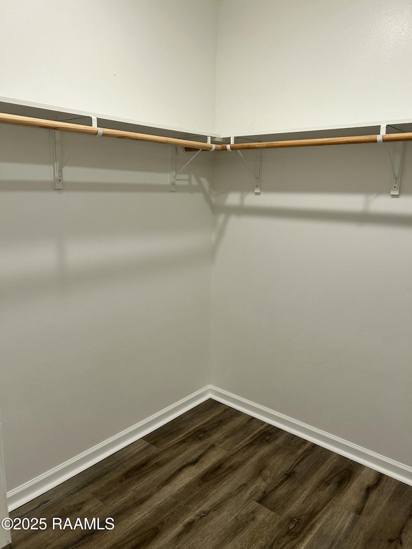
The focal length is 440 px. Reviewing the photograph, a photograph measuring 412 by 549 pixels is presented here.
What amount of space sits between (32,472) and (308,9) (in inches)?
106

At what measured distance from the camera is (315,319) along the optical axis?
2.52m

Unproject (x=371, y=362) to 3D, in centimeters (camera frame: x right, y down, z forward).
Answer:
(88, 47, 233)

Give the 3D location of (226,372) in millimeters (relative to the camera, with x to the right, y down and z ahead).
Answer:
(143, 675, 3014)

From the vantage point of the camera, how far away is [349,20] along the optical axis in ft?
7.11

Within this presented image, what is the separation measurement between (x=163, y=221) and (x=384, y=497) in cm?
183

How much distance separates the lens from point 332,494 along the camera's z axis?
214 centimetres

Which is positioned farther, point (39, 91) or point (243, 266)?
point (243, 266)

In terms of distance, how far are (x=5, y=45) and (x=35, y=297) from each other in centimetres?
105

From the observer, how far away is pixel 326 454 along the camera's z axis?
2459mm

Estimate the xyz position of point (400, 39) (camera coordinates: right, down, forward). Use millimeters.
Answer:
(896, -1082, 2023)

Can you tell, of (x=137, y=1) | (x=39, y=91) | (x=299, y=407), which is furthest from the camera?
(x=299, y=407)

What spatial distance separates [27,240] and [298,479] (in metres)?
1.76

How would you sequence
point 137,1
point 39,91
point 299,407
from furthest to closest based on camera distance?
point 299,407
point 137,1
point 39,91

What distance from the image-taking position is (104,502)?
2.05 meters

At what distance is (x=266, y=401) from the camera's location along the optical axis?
2.82 meters

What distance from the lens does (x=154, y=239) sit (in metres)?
2.52

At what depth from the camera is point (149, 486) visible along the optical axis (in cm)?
217

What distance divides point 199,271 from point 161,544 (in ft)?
5.13

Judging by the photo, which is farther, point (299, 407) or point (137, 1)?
point (299, 407)

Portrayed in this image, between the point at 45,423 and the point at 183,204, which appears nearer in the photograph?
the point at 45,423

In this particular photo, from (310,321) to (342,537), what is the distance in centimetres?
108

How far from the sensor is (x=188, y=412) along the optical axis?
288 centimetres
